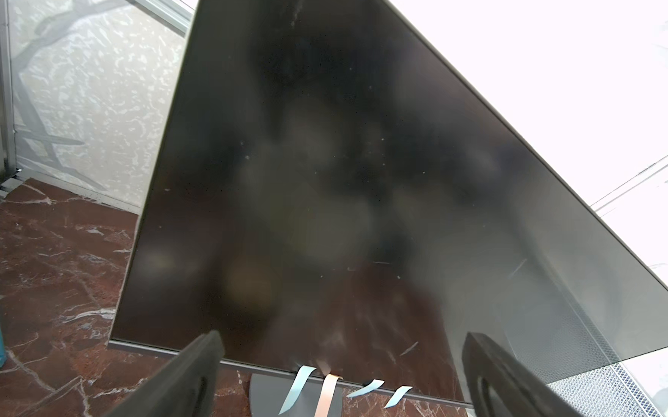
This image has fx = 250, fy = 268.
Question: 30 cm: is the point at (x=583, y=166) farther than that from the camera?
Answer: yes

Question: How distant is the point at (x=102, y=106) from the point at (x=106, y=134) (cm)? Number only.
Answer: 5.3

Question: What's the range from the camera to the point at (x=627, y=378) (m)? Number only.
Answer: 0.533

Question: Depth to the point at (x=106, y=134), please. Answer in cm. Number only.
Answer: 47.1

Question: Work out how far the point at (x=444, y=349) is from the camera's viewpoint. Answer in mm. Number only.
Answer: 311

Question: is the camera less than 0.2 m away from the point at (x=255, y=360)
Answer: no

